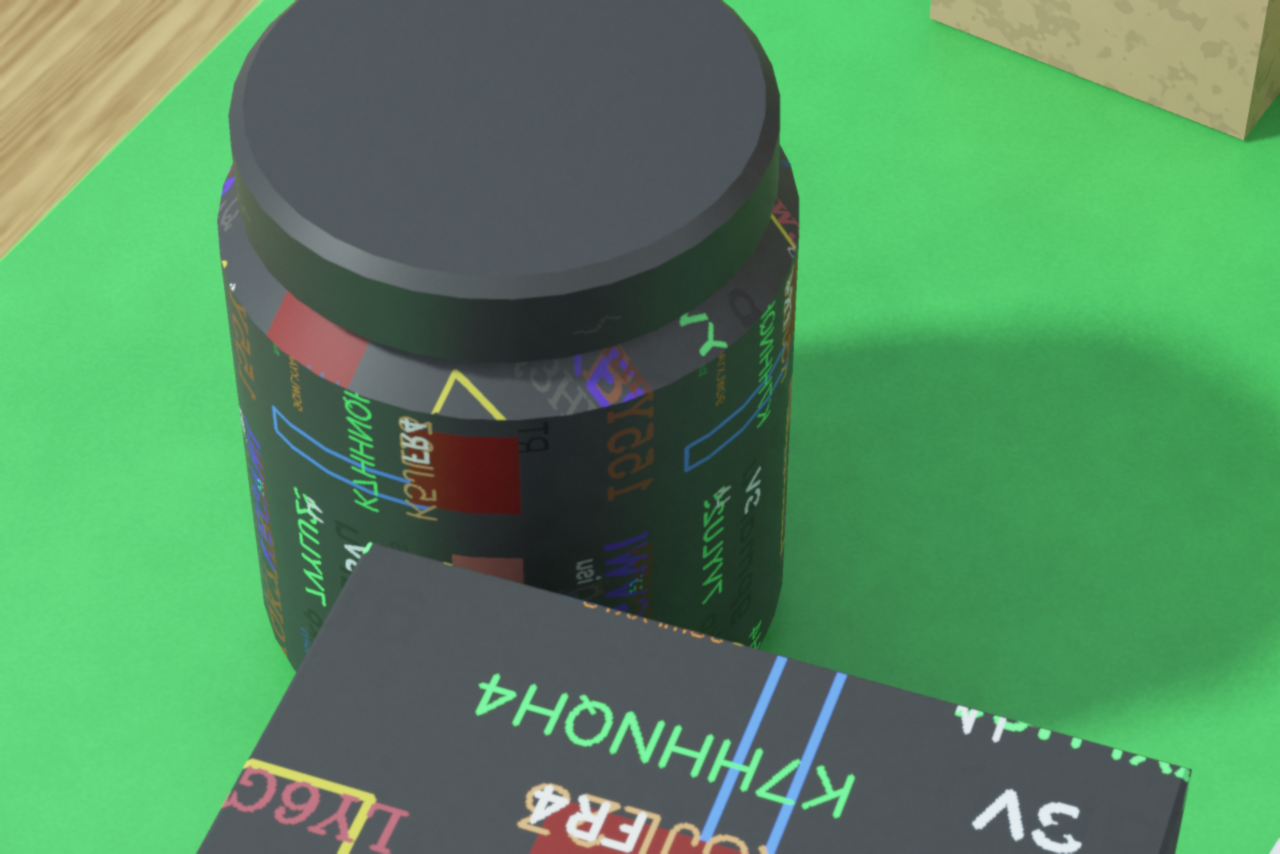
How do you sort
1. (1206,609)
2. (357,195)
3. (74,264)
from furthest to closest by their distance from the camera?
1. (74,264)
2. (1206,609)
3. (357,195)

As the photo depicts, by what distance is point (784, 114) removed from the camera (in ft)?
1.861

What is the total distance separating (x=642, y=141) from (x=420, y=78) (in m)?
0.031

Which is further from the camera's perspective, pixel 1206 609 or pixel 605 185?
pixel 1206 609

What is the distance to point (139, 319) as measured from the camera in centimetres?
53.3

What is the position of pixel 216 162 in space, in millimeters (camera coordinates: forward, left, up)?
(559, 71, 45)

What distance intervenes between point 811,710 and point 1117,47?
204mm

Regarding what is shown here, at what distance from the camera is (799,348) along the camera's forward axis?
0.529 m

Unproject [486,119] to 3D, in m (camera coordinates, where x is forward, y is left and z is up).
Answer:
(0.421, 0.019, 0.039)

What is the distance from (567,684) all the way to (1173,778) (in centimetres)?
7.3

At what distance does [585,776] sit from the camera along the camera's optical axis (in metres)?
0.388

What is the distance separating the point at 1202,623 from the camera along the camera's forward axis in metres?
0.490

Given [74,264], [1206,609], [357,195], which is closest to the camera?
[357,195]

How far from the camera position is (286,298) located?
0.422 metres

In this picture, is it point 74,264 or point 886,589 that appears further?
point 74,264

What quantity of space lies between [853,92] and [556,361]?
0.173 metres

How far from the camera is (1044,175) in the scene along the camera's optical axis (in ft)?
1.827

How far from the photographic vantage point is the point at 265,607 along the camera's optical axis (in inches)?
19.02

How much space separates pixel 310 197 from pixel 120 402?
119 millimetres

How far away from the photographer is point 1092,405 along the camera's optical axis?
52.0 cm

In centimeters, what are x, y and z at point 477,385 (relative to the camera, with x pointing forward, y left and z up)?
(41.2, 2.0, 0.5)

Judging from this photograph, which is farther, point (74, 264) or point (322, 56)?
point (74, 264)

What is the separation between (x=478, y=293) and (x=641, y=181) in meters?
0.027
